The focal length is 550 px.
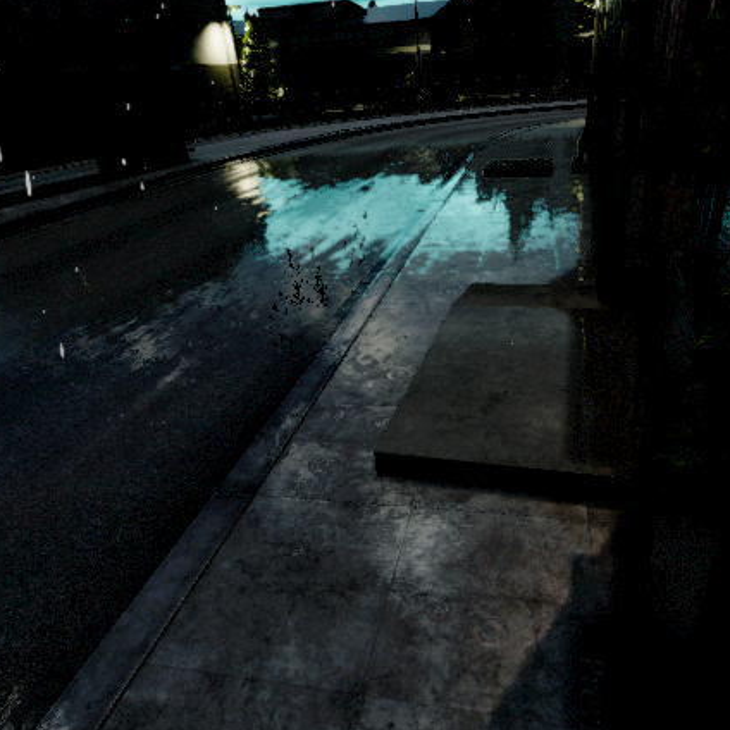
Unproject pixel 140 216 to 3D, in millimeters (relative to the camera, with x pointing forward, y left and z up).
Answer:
(16749, 6355, 4239)

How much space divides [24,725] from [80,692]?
0.43 metres

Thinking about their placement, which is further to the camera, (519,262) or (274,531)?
(519,262)

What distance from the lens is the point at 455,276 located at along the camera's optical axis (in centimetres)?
860

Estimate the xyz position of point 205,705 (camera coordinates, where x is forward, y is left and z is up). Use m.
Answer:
(2.87, 0.82, -1.77)

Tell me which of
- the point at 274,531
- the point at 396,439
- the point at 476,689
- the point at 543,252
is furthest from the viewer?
the point at 543,252

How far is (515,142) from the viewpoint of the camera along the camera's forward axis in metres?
23.7

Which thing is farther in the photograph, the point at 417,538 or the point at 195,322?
the point at 195,322

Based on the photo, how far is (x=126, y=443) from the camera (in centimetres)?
577

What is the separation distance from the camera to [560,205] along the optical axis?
40.4ft

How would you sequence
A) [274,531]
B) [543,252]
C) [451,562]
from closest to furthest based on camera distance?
1. [451,562]
2. [274,531]
3. [543,252]

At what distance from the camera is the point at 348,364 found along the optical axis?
6242 millimetres

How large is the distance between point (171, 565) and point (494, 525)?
2.21 meters

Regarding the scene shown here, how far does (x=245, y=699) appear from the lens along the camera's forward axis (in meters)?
2.87

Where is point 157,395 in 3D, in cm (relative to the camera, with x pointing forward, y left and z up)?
(664, 237, -36)

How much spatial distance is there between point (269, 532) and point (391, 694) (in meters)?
1.53

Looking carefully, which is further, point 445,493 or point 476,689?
point 445,493

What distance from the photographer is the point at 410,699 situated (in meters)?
2.73

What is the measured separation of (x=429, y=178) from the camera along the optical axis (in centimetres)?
1871

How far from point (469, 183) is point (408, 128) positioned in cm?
2350

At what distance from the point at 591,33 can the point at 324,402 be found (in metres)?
58.2

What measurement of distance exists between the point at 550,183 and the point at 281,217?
23.8ft

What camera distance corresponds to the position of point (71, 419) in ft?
20.8
